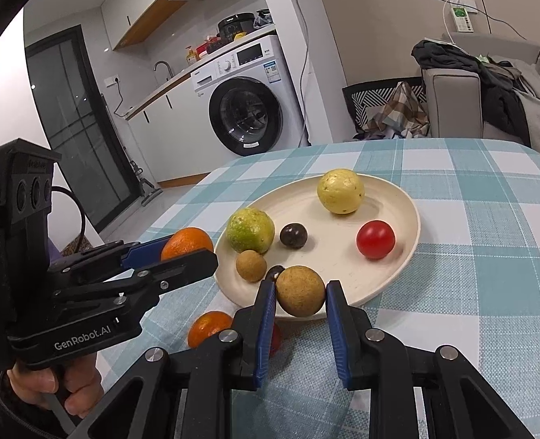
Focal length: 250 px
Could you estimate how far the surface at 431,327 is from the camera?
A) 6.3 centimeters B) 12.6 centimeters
B
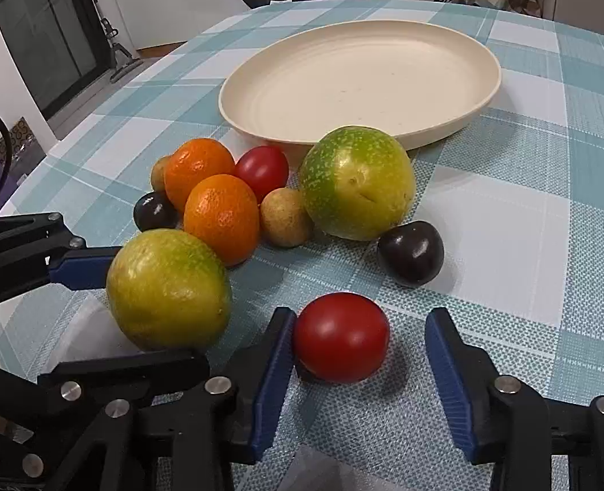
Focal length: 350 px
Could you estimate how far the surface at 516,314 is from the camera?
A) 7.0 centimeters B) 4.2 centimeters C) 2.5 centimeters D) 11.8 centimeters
D
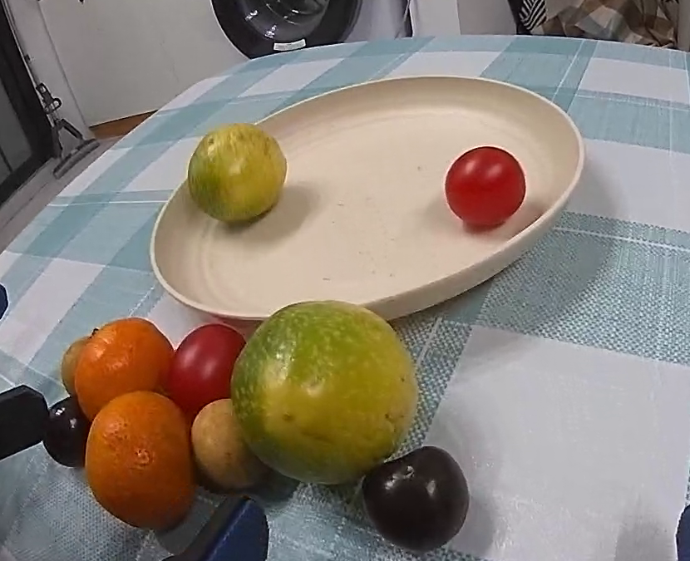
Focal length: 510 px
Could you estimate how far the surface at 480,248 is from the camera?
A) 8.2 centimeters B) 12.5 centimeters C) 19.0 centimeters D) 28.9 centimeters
C
